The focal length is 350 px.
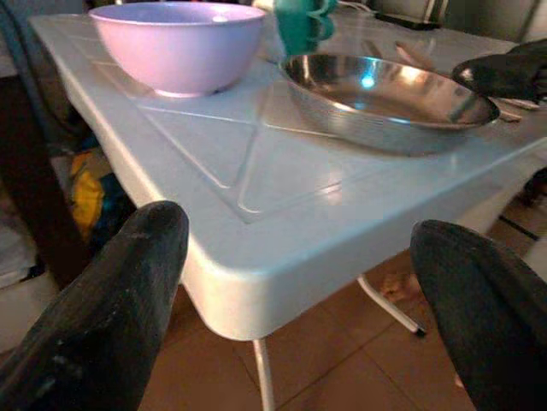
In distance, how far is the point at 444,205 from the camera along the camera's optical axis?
0.727 feet

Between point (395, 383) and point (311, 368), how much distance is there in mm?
204

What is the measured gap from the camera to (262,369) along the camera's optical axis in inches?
28.82

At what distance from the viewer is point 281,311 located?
17.2cm

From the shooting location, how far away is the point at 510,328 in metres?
0.063

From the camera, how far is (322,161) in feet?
0.772

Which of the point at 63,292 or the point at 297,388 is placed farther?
the point at 297,388

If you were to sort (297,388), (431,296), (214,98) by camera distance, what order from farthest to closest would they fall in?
(297,388), (214,98), (431,296)

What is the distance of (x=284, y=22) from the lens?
38.3 centimetres

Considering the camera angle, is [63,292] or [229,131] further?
[229,131]

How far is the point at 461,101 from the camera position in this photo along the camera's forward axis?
0.927 ft

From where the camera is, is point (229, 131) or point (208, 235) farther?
point (229, 131)

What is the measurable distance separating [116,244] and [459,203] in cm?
22.4

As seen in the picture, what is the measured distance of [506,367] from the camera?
0.207 ft

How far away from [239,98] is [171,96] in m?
0.060

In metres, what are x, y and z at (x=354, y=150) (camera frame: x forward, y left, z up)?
(0.250, -0.056, 0.037)

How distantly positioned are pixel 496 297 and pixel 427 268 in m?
0.025

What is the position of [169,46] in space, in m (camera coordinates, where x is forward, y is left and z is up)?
(0.258, 0.078, 0.114)

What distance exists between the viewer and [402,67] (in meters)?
0.320

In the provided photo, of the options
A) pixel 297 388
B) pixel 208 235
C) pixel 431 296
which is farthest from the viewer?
pixel 297 388

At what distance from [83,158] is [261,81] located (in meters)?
0.618

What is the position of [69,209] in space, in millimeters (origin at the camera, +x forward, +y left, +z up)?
(546, 323, -11)

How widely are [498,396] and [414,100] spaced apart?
28.5 cm
